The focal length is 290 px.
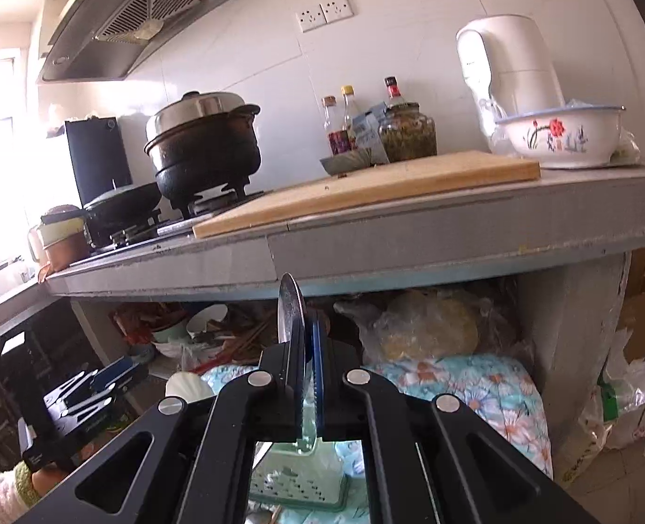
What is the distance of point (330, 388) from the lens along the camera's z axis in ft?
0.261

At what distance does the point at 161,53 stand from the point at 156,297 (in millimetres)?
1064

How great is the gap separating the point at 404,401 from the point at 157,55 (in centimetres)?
141.2

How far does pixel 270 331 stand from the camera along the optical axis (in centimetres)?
71.8

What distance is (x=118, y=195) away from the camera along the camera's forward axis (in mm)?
703

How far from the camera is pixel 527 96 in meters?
0.385

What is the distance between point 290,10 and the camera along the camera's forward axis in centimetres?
66.4

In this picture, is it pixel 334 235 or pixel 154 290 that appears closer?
pixel 334 235

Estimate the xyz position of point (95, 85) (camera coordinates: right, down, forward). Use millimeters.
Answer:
(-1238, -968, 980)

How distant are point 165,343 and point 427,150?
90.4 centimetres

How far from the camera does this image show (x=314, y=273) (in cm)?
33.1

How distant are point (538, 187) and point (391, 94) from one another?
59.3 centimetres

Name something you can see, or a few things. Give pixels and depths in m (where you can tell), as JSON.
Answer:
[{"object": "holder", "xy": [304, 481], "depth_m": 0.224}, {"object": "metal ladle", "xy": [290, 313]}]

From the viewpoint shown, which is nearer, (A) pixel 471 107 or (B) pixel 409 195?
(B) pixel 409 195

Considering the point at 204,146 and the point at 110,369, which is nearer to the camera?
the point at 110,369

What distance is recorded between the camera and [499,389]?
1.074 feet

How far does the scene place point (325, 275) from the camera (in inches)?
12.99

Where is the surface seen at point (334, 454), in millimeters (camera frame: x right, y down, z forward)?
(15, 198, 248)
